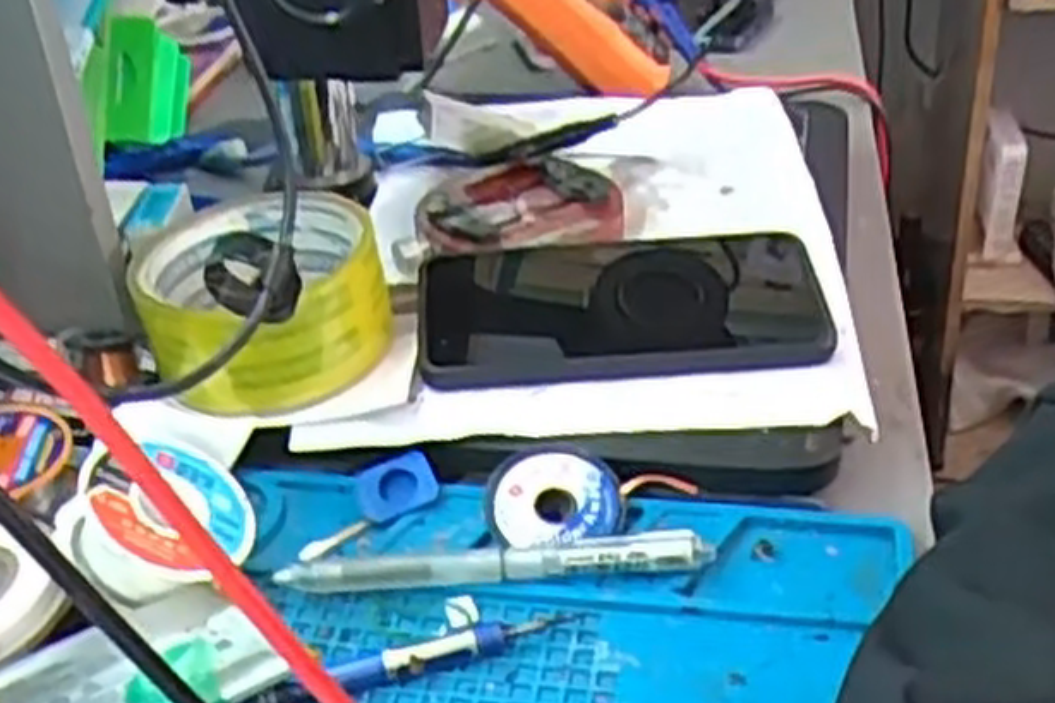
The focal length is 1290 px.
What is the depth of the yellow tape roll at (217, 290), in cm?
47.8
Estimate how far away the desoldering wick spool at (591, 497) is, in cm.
43.1
